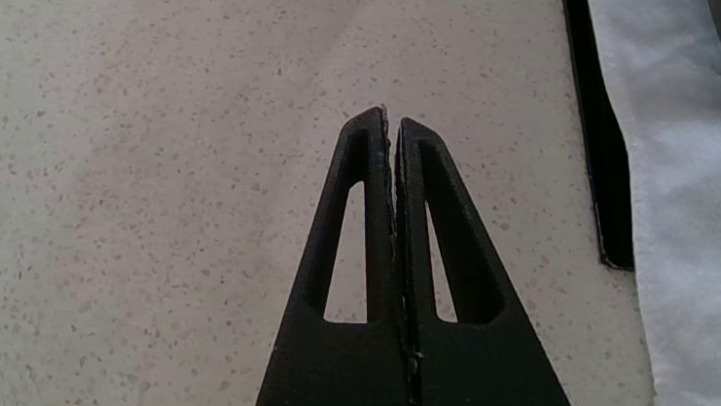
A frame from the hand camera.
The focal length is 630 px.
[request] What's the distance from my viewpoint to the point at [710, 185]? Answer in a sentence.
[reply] The distance from the camera to the point at [710, 185] is 33.3 centimeters.
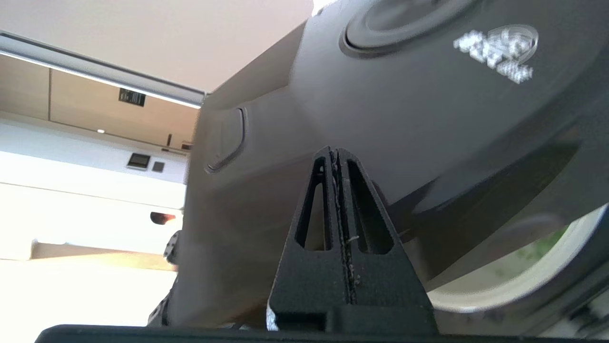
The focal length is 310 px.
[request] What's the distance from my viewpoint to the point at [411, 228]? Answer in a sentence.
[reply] The distance from the camera to the point at [411, 228] is 13.2 centimeters.
